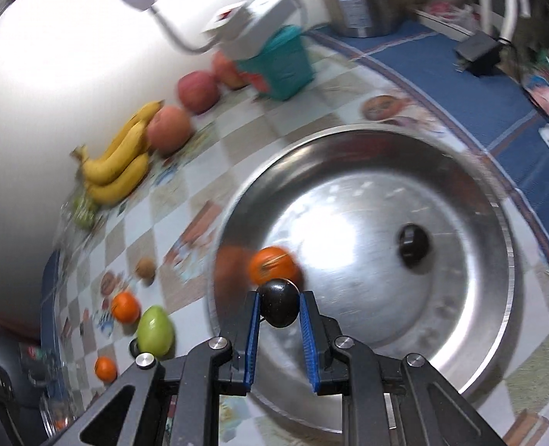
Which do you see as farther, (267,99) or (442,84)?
(267,99)

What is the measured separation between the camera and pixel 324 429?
0.102 m

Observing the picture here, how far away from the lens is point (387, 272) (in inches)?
6.23

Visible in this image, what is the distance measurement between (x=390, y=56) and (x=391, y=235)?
273 millimetres

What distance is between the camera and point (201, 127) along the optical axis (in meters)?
0.334

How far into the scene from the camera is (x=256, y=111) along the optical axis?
0.293 metres

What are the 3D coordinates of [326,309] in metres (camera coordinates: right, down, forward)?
(0.039, 0.064, 0.167)

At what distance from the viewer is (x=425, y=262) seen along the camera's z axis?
5.85 inches

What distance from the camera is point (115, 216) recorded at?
13.75 inches

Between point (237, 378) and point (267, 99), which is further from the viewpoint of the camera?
point (267, 99)

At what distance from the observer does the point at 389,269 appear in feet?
0.522

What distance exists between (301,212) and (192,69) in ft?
1.121

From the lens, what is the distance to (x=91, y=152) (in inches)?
15.05

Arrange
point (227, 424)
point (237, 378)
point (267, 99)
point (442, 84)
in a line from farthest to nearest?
point (267, 99), point (442, 84), point (227, 424), point (237, 378)

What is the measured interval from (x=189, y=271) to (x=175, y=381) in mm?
183

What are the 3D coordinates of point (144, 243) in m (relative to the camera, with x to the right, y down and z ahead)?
(-0.175, 0.025, 0.284)

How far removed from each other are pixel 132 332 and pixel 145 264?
96mm

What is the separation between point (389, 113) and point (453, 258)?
15.9cm

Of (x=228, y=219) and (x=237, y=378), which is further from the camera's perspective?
(x=228, y=219)

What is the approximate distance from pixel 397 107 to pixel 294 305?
0.226 m

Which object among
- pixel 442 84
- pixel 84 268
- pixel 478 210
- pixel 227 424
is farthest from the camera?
pixel 84 268

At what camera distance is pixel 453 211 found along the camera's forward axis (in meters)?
0.147

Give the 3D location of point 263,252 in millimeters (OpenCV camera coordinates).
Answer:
(-8, 22, 173)
